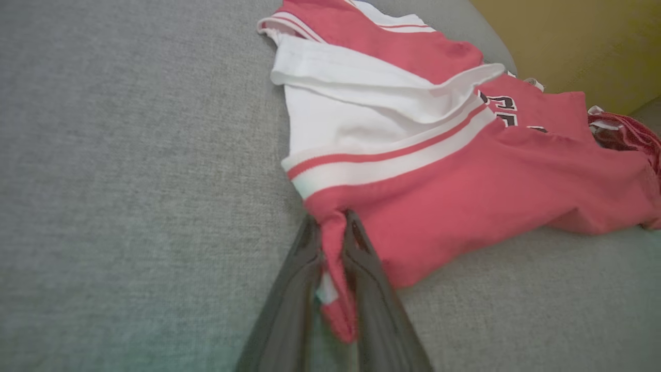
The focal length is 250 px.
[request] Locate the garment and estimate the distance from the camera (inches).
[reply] (465, 196), 5.1 in
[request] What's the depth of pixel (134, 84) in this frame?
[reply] ~4.0 in
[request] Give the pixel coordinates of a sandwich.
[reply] sandwich not found
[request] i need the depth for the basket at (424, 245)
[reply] not found
